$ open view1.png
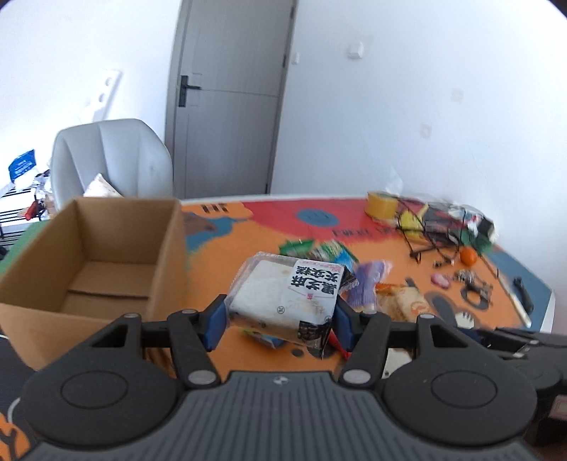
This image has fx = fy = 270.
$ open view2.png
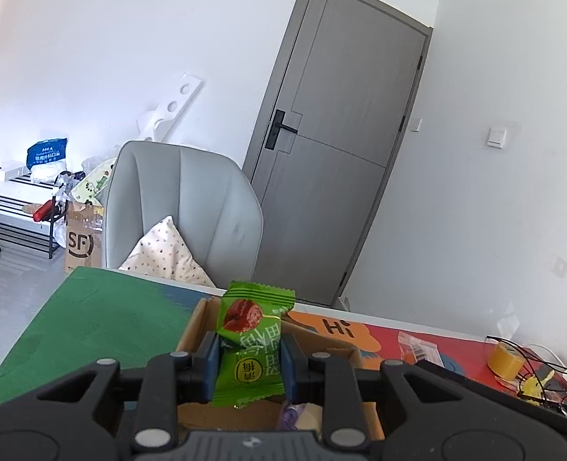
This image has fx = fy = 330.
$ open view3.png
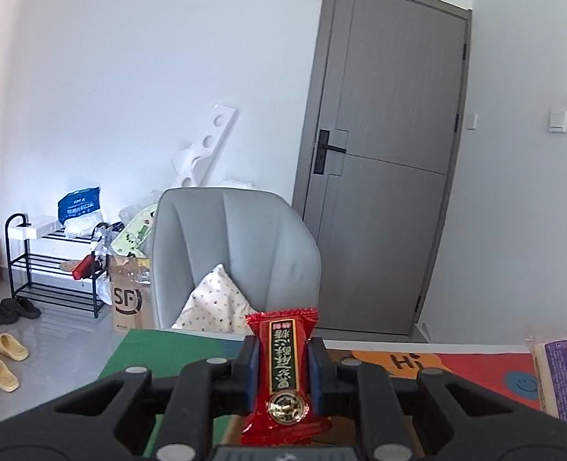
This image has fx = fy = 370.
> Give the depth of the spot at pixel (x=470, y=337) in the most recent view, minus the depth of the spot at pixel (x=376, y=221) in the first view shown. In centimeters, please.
94.2cm
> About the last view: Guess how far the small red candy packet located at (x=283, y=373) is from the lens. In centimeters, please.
12.1cm
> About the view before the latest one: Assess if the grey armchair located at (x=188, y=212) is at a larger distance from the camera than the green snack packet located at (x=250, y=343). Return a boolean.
true
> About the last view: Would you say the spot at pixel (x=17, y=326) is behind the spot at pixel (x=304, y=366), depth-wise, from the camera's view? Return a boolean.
true
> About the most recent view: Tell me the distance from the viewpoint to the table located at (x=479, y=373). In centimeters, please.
50.7cm
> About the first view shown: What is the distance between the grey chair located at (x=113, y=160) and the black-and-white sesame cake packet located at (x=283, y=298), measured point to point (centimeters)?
92.0cm
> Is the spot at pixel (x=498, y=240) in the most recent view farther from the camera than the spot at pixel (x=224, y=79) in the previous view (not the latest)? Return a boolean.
false
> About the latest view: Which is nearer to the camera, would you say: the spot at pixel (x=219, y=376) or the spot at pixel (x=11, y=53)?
the spot at pixel (x=219, y=376)
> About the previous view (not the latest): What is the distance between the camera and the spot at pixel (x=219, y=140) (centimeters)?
178.2cm
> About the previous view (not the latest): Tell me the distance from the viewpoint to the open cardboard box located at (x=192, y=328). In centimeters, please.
25.0cm
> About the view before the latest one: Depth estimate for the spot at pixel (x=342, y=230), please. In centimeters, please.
209.5cm
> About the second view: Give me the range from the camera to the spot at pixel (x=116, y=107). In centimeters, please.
160.6cm
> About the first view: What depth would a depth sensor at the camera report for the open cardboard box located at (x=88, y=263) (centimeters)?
29.9cm
